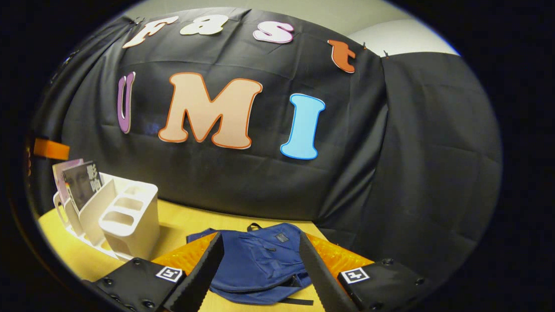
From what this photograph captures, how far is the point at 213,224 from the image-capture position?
495 mm

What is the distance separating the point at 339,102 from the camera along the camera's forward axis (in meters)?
0.674

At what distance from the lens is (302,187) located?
26.30 inches

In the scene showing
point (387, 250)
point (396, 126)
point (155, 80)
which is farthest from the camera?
point (396, 126)

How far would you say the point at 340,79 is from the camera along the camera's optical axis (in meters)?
0.665

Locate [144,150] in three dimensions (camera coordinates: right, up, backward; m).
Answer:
(-0.526, 0.039, -0.471)

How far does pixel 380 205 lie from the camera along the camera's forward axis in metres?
0.696

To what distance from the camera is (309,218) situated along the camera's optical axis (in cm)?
71.5

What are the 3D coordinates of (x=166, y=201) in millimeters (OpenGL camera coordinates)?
(-472, -213, -536)

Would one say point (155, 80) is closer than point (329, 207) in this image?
Yes

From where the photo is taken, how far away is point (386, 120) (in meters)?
0.765

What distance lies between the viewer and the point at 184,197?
54.5cm

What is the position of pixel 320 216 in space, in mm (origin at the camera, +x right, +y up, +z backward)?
(218, -340, -726)

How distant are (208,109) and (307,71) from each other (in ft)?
1.507

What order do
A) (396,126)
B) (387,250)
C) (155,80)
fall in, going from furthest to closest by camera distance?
(396,126), (387,250), (155,80)

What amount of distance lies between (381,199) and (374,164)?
22.0cm

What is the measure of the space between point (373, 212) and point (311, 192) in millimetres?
421

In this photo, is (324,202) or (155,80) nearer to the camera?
(155,80)

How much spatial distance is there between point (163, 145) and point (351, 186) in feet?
2.905

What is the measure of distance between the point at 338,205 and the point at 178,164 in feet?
2.505

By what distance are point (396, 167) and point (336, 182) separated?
0.360 metres

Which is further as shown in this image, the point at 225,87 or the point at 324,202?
the point at 324,202

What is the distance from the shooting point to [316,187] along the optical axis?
27.04 inches
